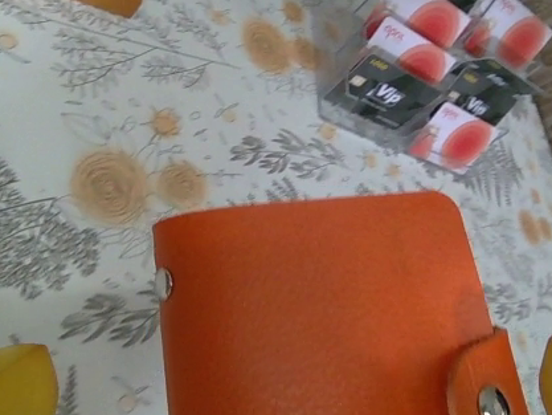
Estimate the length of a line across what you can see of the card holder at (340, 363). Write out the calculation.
True size ≈ 7.6 cm
Edge pixels: (166, 367), (507, 339)
Size in the image = sqrt((507 - 166)^2 + (367 - 339)^2) = 342 px
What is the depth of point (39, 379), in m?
0.09
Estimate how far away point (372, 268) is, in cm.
11.5
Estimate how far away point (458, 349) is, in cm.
11.3
